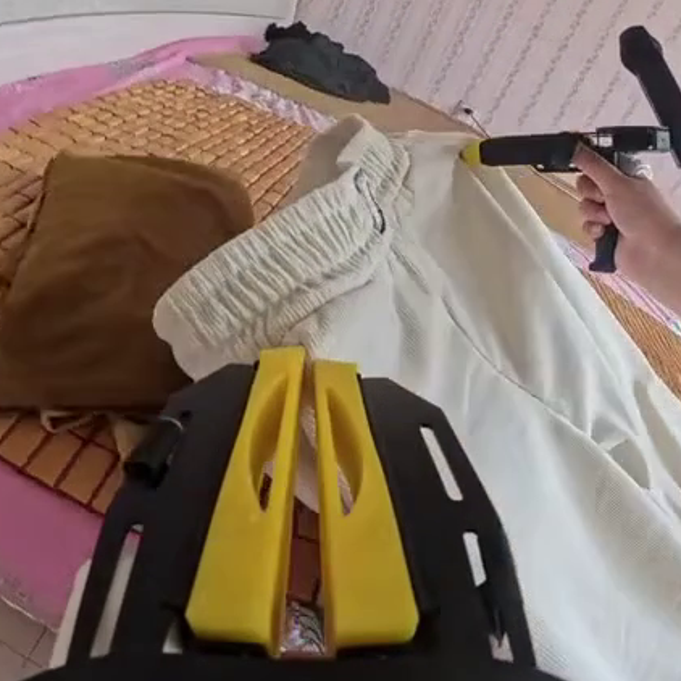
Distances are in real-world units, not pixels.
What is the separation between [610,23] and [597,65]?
0.193 metres

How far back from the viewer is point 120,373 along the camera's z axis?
277 millimetres

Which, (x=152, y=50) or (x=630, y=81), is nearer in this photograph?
(x=152, y=50)

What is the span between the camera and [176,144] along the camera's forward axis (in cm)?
61.4

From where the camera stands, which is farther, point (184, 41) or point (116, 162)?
point (184, 41)

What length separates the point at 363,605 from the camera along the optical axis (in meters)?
0.062

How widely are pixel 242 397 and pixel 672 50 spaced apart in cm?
226.0

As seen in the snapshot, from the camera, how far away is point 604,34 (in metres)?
1.432

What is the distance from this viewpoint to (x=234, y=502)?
2.99 inches

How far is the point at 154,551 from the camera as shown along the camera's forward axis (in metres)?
0.066

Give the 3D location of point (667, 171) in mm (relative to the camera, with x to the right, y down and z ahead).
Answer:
(1545, -794, 1738)

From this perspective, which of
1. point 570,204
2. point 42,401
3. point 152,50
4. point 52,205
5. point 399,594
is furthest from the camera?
point 570,204

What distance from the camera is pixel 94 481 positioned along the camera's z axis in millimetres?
241

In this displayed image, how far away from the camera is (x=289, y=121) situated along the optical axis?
894mm

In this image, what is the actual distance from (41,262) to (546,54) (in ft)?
6.607

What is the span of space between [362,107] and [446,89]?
728mm

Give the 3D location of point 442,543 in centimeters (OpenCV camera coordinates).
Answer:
(1.8, 3.5, 7.2)

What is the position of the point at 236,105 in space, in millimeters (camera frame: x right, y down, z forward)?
(-209, -481, 842)

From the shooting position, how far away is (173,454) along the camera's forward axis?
8.4 centimetres

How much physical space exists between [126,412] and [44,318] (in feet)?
0.308

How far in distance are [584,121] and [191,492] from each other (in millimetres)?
2194

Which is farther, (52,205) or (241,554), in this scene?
(52,205)

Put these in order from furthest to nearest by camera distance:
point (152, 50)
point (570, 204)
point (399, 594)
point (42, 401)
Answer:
point (570, 204) → point (152, 50) → point (42, 401) → point (399, 594)
